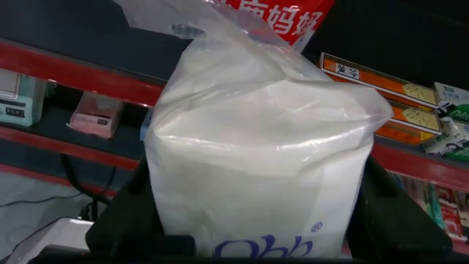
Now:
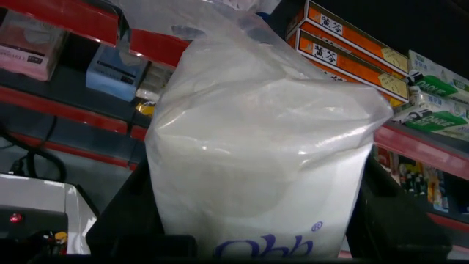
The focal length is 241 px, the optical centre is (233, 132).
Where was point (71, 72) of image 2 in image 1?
[129, 129]
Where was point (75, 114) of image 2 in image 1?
[131, 164]
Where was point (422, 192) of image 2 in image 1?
out of view
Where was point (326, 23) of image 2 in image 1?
[342, 70]
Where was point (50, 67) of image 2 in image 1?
[113, 127]
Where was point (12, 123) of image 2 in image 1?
[82, 175]
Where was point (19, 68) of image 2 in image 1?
[91, 130]
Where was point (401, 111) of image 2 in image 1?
[436, 143]
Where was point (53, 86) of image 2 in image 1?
[115, 142]
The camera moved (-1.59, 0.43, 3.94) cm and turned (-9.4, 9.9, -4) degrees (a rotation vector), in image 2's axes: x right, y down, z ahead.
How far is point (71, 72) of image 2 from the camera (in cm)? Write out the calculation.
Match in image 1: (129, 129)
Lens distortion: small
With the camera's turn undone = (129, 129) rotated by (9.4, -9.9, 4) degrees = (74, 77)
Parallax in y = 77 − 72 = 5 px, too small to triangulate
Estimated depth ≈ 61.4 cm
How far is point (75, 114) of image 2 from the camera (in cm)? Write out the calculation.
Match in image 1: (131, 164)
Lens distortion: small
With the camera's turn undone = (131, 164) rotated by (9.4, -9.9, 4) degrees = (77, 116)
Parallax in x = 77 − 75 = 2 px, too small to triangulate
Estimated depth ≈ 61.2 cm
